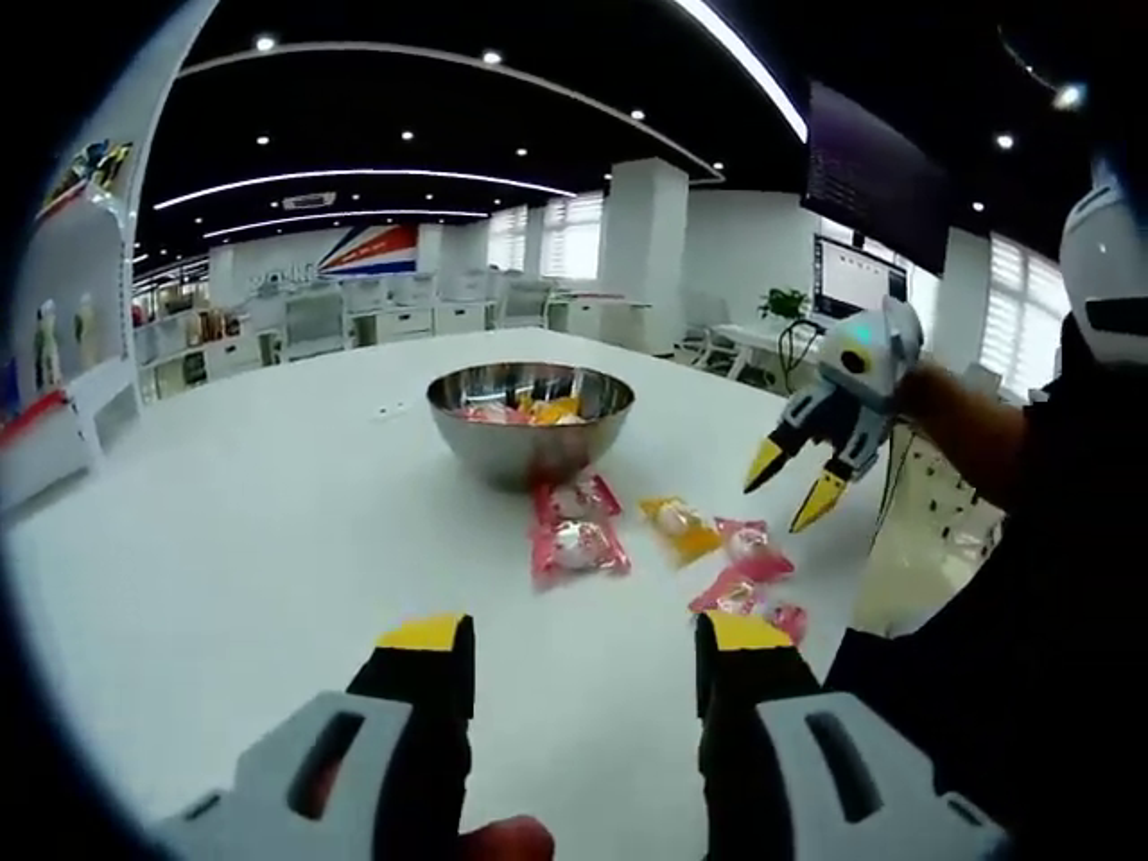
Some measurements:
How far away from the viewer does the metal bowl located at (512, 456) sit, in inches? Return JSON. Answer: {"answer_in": 11.6}
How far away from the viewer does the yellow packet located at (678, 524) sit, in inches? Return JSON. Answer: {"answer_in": 11.6}
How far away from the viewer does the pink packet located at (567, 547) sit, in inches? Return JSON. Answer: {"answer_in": 10.2}
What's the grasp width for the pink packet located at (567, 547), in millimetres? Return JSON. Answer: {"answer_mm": 41}
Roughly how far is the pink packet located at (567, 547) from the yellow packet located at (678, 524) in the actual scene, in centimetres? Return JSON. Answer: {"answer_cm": 9.6}
